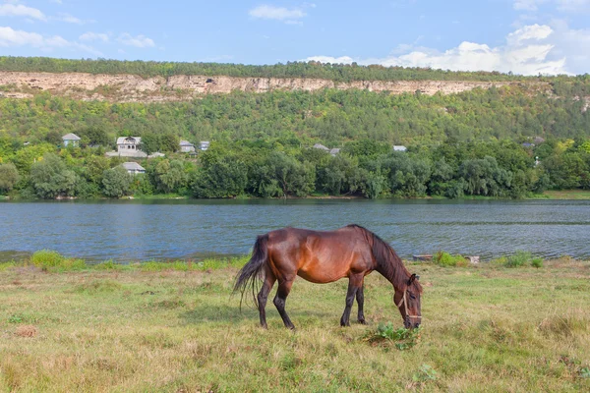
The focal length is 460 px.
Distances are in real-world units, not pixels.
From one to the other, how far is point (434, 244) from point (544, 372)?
1021 inches

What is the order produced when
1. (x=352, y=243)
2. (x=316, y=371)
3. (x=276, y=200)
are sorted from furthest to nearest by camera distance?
(x=276, y=200), (x=352, y=243), (x=316, y=371)

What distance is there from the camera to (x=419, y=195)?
257 feet

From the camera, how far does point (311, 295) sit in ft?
39.9

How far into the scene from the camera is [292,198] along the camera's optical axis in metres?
77.2

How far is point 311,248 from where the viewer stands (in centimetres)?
807

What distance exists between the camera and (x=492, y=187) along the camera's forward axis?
77.6 metres

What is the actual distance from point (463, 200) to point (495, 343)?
232ft

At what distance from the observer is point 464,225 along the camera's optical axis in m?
41.5

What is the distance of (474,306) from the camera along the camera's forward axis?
10.5 metres

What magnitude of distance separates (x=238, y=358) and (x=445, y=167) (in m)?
77.9

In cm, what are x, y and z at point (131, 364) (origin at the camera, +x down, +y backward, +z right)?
(210, -574, -204)

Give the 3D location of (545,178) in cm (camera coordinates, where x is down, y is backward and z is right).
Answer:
(-314, -7975, 4326)

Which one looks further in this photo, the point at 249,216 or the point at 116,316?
the point at 249,216

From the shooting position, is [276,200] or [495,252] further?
[276,200]

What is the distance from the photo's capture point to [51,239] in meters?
32.9

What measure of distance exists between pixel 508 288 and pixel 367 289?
4.55 metres

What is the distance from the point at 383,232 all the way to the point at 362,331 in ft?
95.2

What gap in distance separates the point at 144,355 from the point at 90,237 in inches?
1216

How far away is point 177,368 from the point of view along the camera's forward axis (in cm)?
571

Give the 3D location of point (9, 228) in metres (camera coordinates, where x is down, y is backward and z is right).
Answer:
(2.62, -37.75, -23.37)

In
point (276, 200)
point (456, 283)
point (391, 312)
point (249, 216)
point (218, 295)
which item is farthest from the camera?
point (276, 200)

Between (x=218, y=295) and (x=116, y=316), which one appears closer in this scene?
(x=116, y=316)
